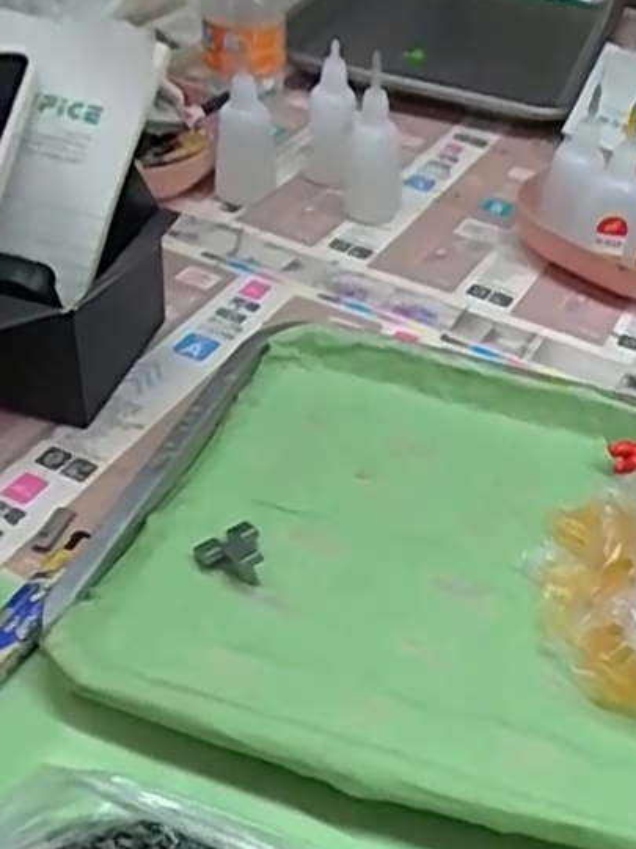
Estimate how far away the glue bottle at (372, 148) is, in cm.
61.0
